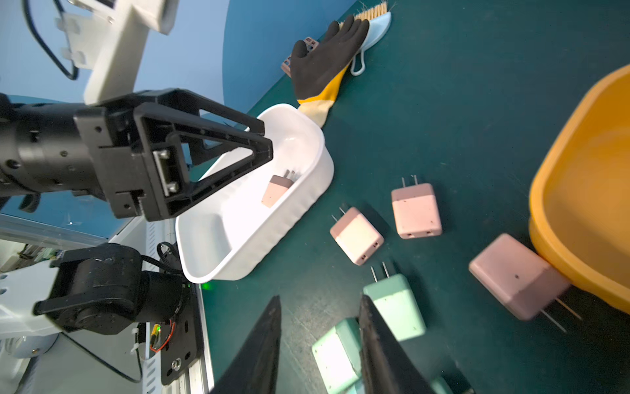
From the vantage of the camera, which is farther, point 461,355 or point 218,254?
point 218,254

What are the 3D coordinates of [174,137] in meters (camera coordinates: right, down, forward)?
(-0.081, -0.027, 0.127)

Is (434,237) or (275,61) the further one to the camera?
(275,61)

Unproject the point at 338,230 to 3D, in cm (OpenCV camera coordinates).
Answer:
(2.8, 4.6, 25.3)

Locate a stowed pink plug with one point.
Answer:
(276, 190)

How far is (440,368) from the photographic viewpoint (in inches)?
7.24

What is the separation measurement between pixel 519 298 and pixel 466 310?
0.137 ft

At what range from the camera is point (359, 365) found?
190 millimetres

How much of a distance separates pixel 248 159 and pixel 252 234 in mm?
134

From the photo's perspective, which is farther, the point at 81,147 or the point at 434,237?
the point at 434,237

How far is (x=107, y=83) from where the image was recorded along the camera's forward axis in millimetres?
125

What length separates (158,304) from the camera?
31.3 cm

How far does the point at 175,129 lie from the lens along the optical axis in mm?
128

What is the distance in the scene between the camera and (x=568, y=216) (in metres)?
0.183

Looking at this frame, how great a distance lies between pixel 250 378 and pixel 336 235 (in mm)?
191

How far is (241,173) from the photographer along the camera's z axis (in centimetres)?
15.1

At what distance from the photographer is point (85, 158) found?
0.441ft
